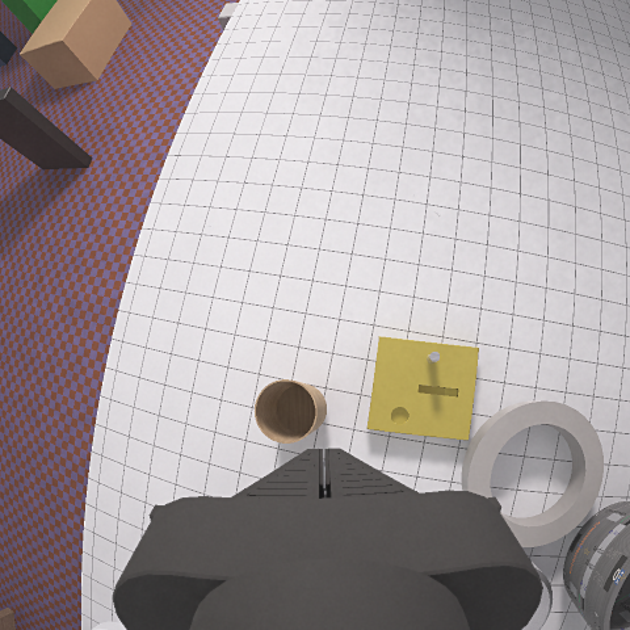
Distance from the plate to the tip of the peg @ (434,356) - 20 millimetres
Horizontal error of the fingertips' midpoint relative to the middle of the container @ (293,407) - 40 millimetres
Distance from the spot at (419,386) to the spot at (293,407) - 94 millimetres
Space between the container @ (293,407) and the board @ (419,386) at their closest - 31 millimetres
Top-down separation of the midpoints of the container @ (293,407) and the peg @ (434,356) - 102 millimetres
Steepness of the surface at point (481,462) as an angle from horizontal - 0 degrees
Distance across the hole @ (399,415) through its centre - 13 millimetres
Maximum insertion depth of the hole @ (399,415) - 4 millimetres
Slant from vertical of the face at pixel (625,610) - 6 degrees
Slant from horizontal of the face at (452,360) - 0 degrees
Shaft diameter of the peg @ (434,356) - 7 millimetres
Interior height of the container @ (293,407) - 51 millimetres
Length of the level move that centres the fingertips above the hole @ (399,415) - 35 millimetres
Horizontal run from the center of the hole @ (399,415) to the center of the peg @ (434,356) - 46 millimetres
